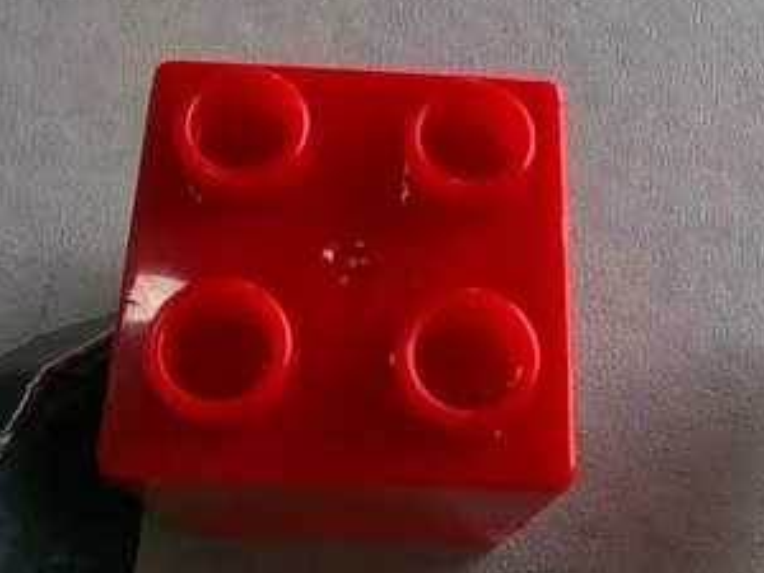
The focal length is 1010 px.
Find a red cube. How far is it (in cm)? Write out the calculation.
Position in the image: (339, 352)
Endpoints: (123, 293), (568, 316)
Span in the image = √((568 − 123)² + (316 − 293)²) = 446 px
Real span ≈ 3.2 cm
Distance from the camera = focal length × real span ÷ span in the image = 1010 × 3.2 ÷ 446 = 7.2 cm
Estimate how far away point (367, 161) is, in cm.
7.7
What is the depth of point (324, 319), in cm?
7.2
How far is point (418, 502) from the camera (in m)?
0.075
